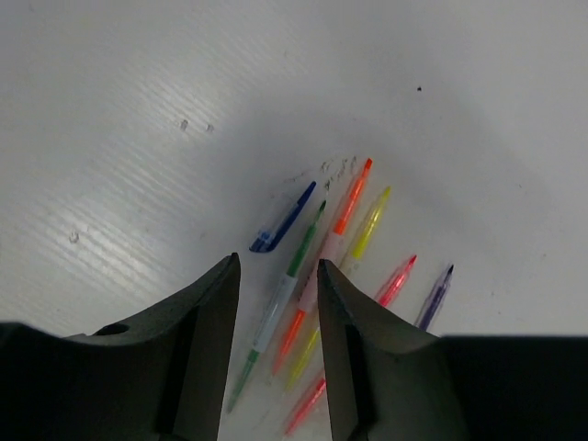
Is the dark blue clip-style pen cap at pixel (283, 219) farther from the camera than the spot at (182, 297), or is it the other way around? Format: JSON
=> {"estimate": "dark blue clip-style pen cap at pixel (283, 219)"}
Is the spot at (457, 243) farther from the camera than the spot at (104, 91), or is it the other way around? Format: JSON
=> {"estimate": "spot at (457, 243)"}
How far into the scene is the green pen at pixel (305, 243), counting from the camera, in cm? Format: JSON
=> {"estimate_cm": 20.4}
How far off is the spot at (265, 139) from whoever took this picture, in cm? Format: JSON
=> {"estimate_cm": 19.1}
